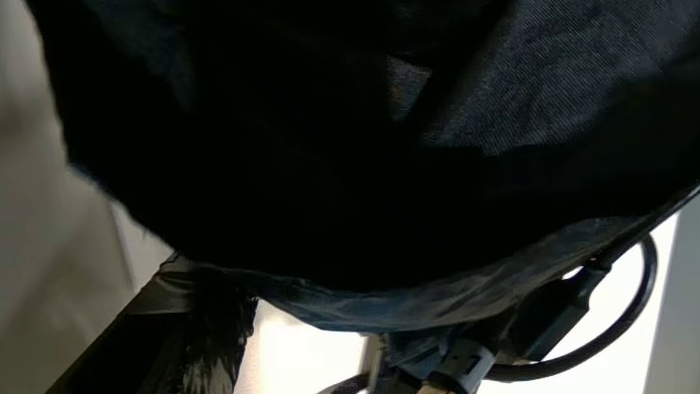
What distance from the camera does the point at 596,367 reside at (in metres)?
0.242

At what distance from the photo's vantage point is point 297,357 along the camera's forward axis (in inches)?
9.73

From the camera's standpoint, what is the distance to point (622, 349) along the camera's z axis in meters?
0.238

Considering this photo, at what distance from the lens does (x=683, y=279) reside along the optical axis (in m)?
0.221

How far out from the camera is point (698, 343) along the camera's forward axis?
0.771 ft

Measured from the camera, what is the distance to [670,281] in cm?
22.1

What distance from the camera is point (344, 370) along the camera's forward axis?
0.249 m
